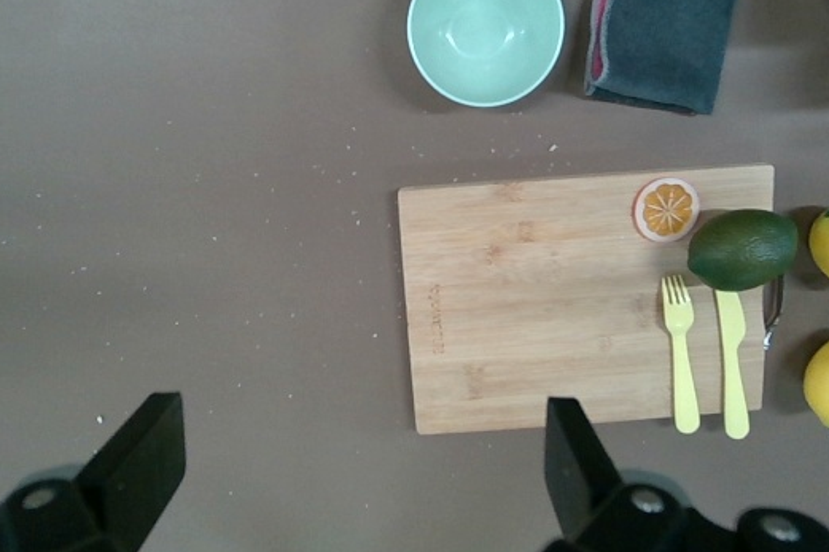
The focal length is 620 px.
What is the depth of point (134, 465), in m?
0.122
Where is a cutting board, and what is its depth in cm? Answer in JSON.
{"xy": [532, 276], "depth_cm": 55.2}
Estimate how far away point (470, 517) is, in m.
0.618
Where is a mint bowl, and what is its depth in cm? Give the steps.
Pixel: (487, 29)
Opposite edges: (408, 26), (564, 26)
Size in pixels = 564 − 408 = 156 px
Real size ≈ 12.0 cm
Depth = focal length × real size / size in pixels = 620 × 12.0 / 156 = 47.7 cm
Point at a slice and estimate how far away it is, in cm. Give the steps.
Pixel: (667, 207)
Opposite edges: (634, 209), (699, 209)
Size in pixels = 699 − 634 = 65 px
Real size ≈ 5.7 cm
Depth = focal length × real size / size in pixels = 620 × 5.7 / 65 = 54.4 cm
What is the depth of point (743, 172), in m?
0.533
